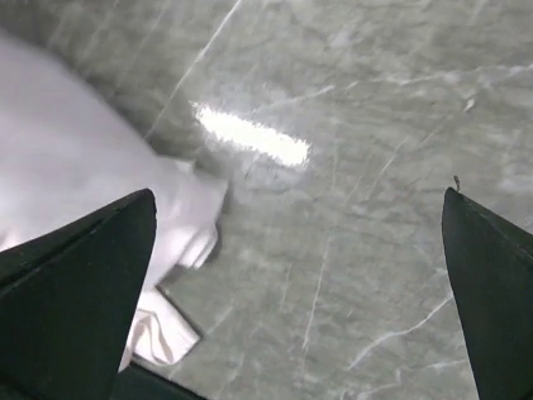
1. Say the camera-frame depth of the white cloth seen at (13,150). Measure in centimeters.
32.7 centimeters
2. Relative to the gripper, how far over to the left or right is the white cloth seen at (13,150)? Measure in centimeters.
19.4 centimeters left
